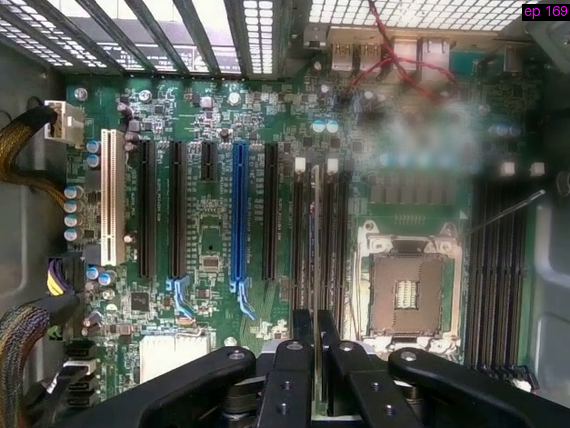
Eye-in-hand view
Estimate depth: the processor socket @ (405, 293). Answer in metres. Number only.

0.247

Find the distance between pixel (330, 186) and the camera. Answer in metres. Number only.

0.238

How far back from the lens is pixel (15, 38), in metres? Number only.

0.184

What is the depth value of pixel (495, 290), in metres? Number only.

0.249

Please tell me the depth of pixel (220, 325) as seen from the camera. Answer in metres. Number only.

0.244

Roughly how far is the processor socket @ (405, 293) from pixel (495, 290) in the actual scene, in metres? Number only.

0.065

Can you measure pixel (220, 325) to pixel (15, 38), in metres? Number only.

0.201

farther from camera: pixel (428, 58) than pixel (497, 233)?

no

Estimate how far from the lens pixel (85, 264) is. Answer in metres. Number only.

0.236

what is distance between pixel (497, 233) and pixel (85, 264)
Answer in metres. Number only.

0.283

